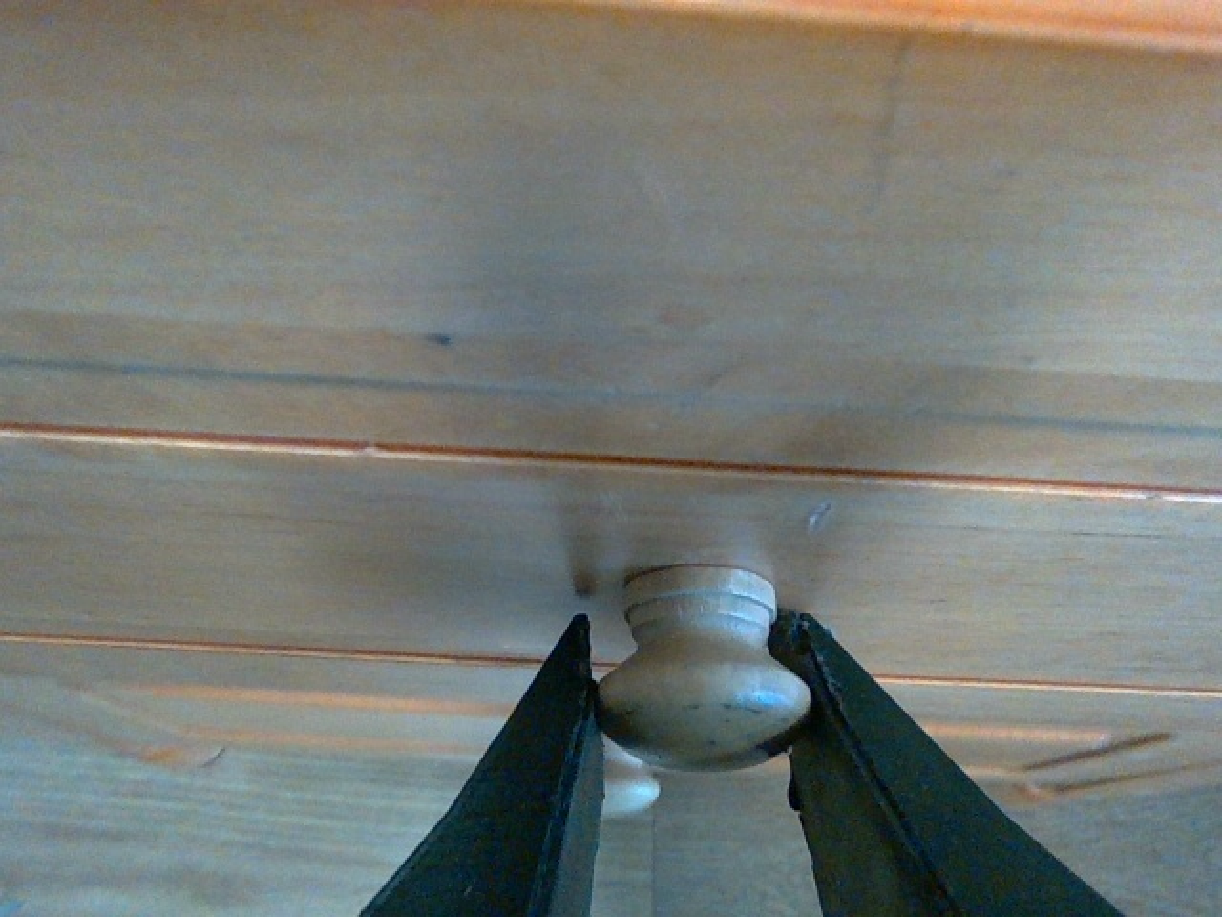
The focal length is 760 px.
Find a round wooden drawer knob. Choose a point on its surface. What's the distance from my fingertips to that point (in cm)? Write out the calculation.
Where the fingertips would meet: pixel (671, 639), depth ≈ 10.0 cm
Round wooden drawer knob: pixel (701, 669), depth ≈ 7.8 cm
Ahead = object depth - fingertip depth = 7.8 - 10.0 = -2.2 cm
Right of the fingertips ≈ 0.1 cm
Down from the fingertips ≈ -0.2 cm
Distance = sqrt(ahead^2 + right^2 + down^2) = sqrt((-2.2)^2 + 0.1^2 + (-0.2)^2) = 2.2 cm
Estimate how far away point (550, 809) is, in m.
0.065
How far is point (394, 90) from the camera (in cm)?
4.0
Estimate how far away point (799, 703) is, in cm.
7.9
